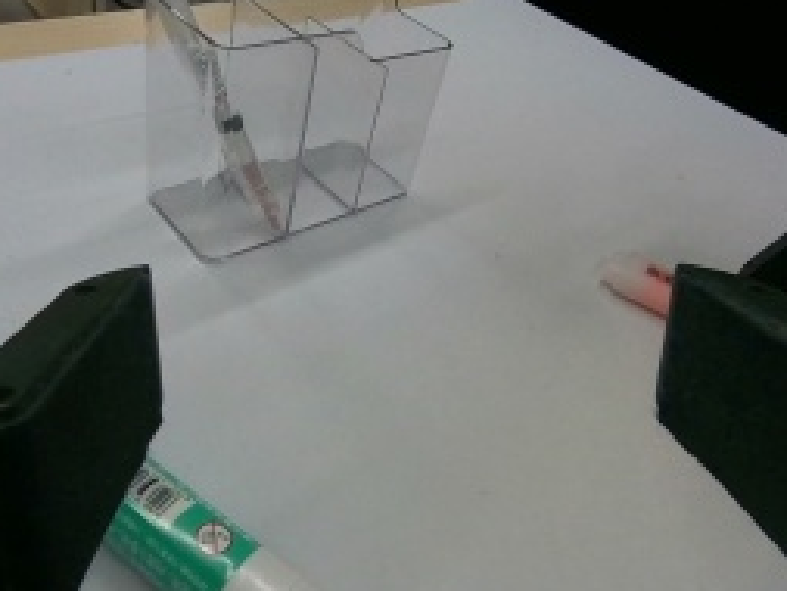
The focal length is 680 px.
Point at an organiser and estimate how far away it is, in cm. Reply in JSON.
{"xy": [297, 63], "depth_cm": 25.4}
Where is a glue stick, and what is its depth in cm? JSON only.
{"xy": [222, 577], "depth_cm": 17.1}
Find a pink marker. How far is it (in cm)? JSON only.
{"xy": [639, 278], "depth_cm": 32.4}
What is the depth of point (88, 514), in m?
0.08
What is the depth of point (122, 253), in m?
0.29
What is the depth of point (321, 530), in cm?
21.1
